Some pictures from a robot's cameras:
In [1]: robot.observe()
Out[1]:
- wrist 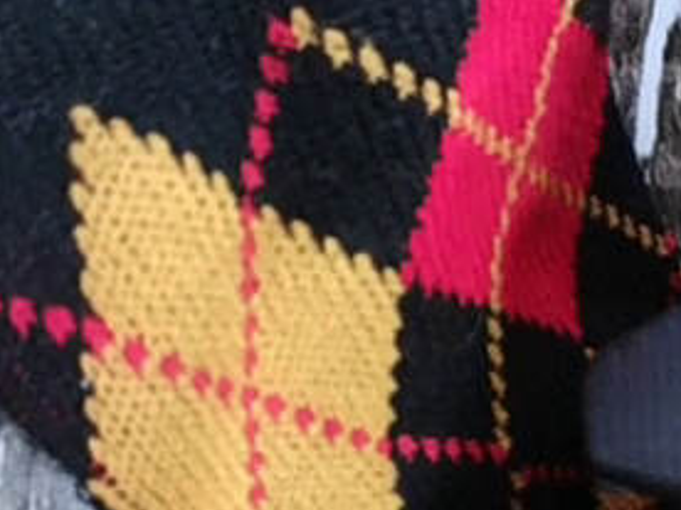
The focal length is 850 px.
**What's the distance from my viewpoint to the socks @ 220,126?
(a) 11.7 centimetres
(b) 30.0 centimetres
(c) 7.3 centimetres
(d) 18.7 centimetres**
(c) 7.3 centimetres

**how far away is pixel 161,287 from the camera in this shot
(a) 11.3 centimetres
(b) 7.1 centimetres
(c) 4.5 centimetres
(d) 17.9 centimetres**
(b) 7.1 centimetres

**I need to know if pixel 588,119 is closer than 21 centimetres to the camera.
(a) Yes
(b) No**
(a) Yes

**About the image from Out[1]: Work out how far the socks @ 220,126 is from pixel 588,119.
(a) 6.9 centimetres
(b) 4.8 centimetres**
(b) 4.8 centimetres

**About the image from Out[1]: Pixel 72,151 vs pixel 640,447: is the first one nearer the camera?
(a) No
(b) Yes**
(b) Yes

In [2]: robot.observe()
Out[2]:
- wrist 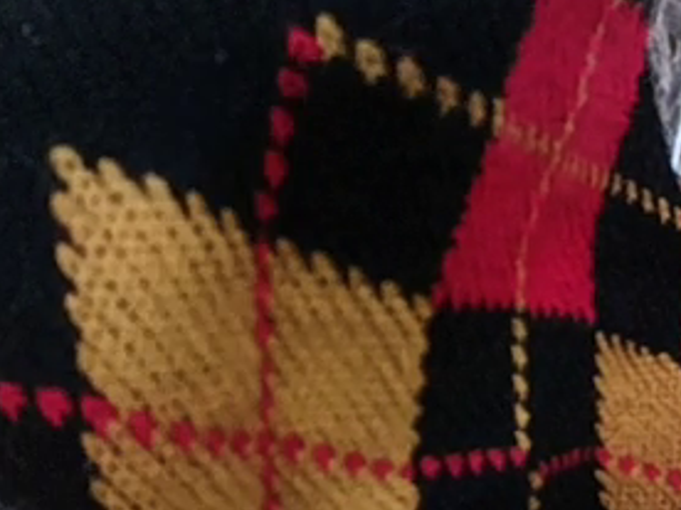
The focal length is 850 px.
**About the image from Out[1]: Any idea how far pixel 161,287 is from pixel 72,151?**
1.4 centimetres

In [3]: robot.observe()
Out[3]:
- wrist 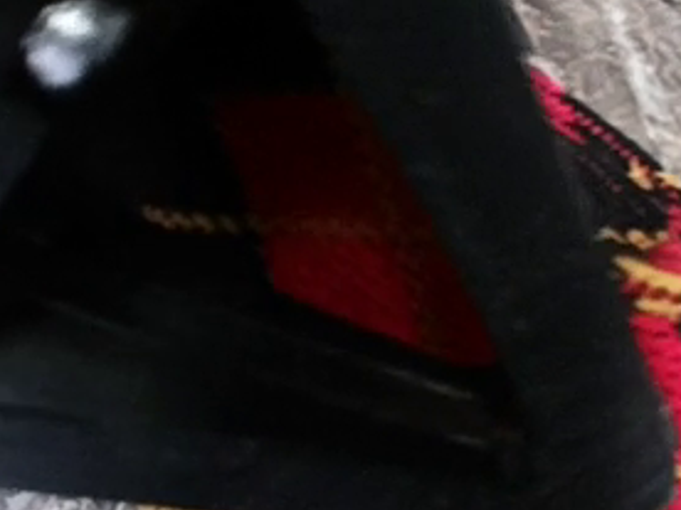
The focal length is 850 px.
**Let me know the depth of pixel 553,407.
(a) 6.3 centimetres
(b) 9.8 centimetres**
(a) 6.3 centimetres

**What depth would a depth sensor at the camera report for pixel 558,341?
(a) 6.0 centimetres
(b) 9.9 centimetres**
(a) 6.0 centimetres

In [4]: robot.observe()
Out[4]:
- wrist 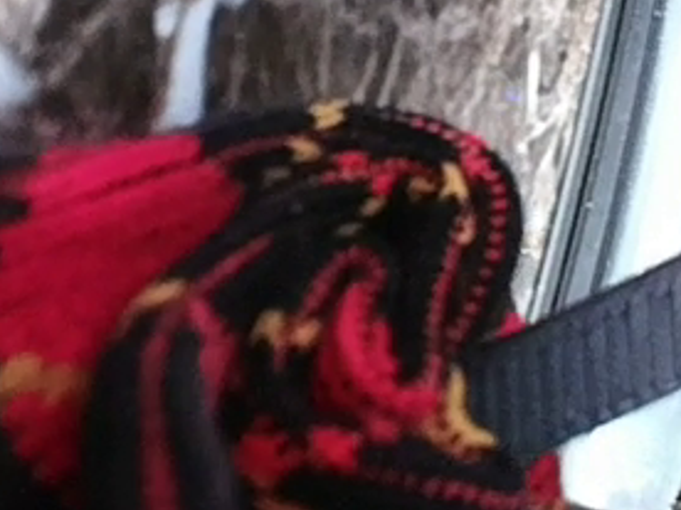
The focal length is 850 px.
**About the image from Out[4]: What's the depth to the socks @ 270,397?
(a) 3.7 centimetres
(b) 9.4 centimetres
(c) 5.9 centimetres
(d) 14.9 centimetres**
(c) 5.9 centimetres

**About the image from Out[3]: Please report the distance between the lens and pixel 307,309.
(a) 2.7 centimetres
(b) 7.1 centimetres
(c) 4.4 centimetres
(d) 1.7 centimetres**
(b) 7.1 centimetres

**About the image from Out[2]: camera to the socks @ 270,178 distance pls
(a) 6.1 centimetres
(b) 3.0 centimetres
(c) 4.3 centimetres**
(a) 6.1 centimetres

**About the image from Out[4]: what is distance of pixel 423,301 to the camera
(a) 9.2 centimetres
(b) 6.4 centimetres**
(b) 6.4 centimetres

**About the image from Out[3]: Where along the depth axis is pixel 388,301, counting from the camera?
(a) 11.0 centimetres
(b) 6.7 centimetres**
(b) 6.7 centimetres

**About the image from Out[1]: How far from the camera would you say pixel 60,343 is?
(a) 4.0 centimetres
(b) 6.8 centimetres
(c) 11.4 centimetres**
(b) 6.8 centimetres

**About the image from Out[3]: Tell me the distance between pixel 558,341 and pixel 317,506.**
2.3 centimetres

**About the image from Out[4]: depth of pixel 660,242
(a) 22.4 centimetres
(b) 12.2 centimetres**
(a) 22.4 centimetres

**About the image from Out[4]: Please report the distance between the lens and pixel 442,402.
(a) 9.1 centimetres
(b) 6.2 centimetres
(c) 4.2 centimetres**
(b) 6.2 centimetres

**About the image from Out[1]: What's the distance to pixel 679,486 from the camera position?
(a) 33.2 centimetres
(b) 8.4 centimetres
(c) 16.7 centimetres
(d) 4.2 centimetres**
(b) 8.4 centimetres

